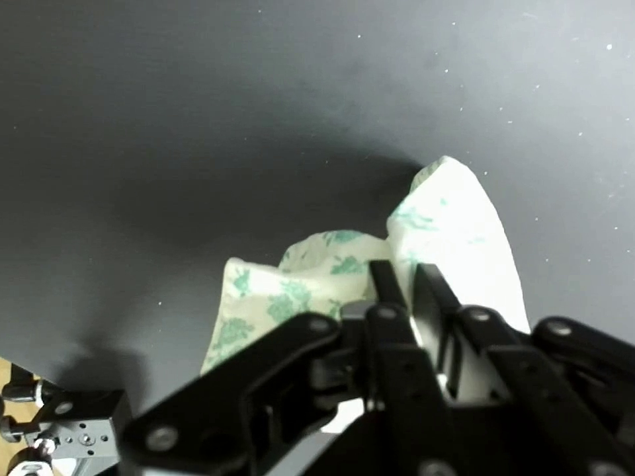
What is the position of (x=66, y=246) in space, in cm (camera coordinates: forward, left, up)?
(39.2, 20.2, -0.7)

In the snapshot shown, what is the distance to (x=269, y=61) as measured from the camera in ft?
1.11

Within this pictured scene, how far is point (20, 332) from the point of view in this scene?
0.42m

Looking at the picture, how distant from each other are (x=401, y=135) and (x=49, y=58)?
0.25 metres

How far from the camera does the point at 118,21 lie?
32.9 centimetres

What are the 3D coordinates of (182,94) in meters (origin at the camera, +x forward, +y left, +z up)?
(0.347, 0.096, 0.103)

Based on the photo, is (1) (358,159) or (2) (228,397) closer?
(2) (228,397)

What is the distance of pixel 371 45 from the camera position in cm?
33.6

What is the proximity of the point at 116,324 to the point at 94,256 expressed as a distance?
0.213ft

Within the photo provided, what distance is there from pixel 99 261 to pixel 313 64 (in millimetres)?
232

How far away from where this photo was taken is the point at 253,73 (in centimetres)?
34.2

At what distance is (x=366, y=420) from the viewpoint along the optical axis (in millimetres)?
92

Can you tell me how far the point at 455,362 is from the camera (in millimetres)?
129

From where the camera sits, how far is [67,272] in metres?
0.40

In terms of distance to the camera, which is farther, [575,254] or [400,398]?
[575,254]

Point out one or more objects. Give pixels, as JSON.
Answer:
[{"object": "cloth", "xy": [454, 232]}]

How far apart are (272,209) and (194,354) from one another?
0.15 metres
